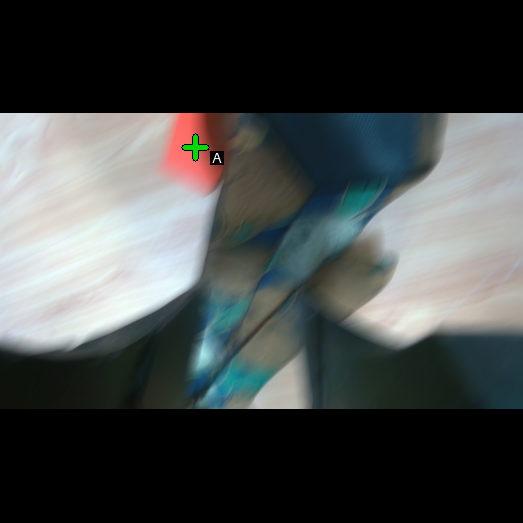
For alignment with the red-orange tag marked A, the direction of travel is left.
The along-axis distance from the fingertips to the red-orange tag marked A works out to 2 cm.
